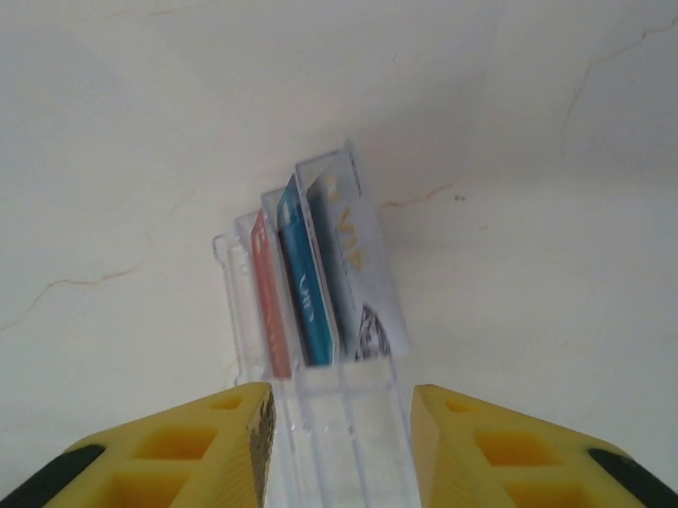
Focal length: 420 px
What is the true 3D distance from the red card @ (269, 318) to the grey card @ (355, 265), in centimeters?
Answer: Just about 7.8 centimeters.
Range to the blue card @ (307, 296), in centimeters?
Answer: Approximately 18.8 centimeters.
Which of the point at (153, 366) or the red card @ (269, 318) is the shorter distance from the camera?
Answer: The red card @ (269, 318) is the nearer one.
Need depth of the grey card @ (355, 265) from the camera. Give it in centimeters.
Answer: It's 17.0 centimeters away.
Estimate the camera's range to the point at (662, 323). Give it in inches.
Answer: It's 8.9 inches away.
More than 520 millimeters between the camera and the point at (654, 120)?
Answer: No
